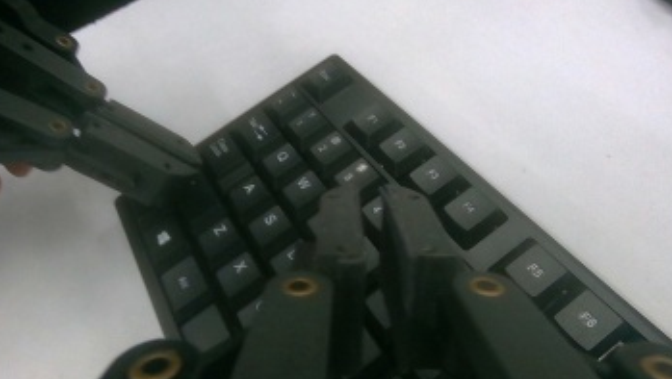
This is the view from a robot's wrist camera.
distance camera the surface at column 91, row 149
Approximately 14.5 centimeters

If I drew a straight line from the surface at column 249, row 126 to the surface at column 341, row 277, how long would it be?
Approximately 13.1 centimeters

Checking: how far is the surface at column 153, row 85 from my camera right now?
Approximately 25.0 centimeters

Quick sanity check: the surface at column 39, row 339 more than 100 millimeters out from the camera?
Yes

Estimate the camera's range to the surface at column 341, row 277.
Approximately 7.4 centimeters

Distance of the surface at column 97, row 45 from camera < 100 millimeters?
No

